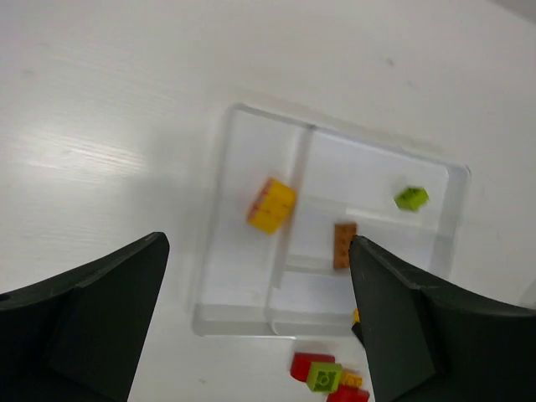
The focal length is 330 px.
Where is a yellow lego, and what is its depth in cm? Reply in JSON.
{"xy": [274, 203], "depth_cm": 38.4}
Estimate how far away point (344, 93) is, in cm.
44.1
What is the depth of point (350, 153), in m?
0.451
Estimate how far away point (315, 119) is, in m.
0.431
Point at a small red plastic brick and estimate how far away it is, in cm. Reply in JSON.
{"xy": [302, 360], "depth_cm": 45.0}
